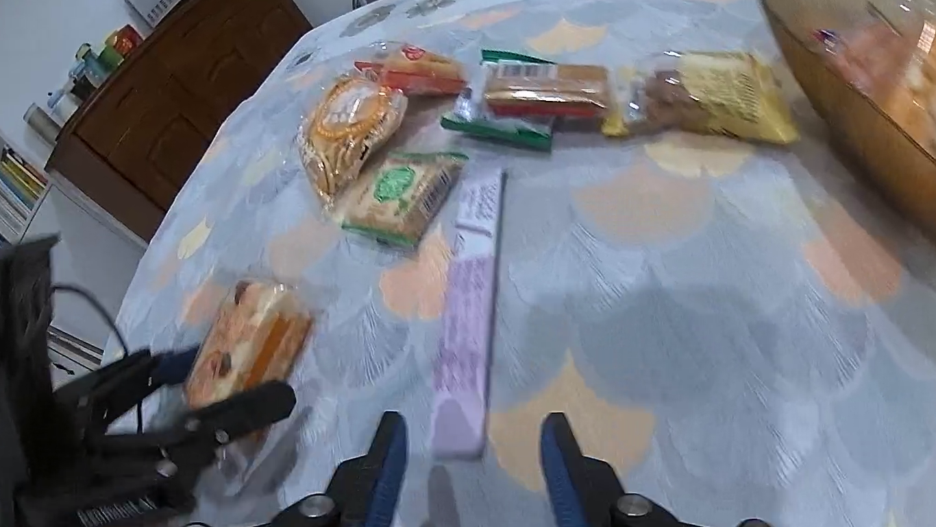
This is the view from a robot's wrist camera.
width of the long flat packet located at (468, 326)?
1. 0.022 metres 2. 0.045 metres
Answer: 1
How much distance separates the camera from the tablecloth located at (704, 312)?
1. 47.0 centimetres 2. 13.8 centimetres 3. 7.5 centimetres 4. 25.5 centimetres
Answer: 2
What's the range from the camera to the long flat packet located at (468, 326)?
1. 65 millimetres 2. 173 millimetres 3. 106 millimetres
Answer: 2
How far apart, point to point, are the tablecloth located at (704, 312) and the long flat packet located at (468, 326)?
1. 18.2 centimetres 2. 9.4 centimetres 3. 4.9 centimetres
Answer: 2
